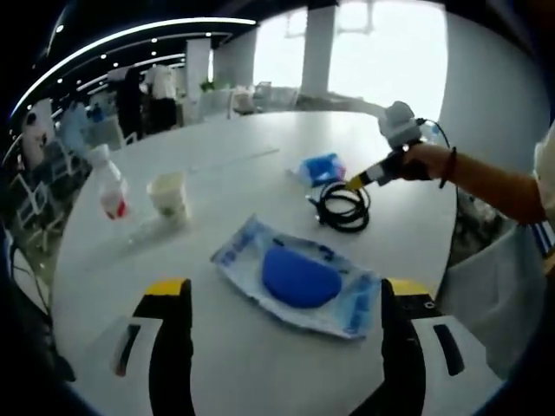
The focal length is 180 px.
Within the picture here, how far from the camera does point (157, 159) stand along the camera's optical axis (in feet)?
1.65

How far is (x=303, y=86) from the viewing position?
8.829ft

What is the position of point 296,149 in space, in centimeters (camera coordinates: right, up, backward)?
(3.7, 18.1, -59.7)

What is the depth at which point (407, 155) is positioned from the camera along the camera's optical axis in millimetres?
243

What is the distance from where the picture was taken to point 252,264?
229 millimetres

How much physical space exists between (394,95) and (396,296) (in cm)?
247.4

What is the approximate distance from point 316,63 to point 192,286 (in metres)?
3.23

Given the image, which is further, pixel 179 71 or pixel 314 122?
pixel 179 71

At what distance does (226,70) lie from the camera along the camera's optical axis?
4255 mm

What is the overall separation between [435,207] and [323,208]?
361mm

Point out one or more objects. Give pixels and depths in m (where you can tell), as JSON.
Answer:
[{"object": "thin white strip", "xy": [234, 159], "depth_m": 0.508}, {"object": "white cup", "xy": [169, 195], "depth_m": 0.238}, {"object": "small plastic bottle", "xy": [108, 184]}, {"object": "white round table", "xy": [217, 364]}, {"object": "coiled black cable", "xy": [344, 206]}, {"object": "blue pouch", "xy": [321, 167], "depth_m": 0.449}]

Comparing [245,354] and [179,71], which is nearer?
[245,354]

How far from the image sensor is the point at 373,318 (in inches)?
7.09

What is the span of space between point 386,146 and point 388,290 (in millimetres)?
874

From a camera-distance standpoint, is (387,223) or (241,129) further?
(241,129)

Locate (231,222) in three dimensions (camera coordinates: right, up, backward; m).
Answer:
(-0.093, -0.032, -0.306)

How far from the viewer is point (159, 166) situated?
1.513 ft

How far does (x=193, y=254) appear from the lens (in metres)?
0.24
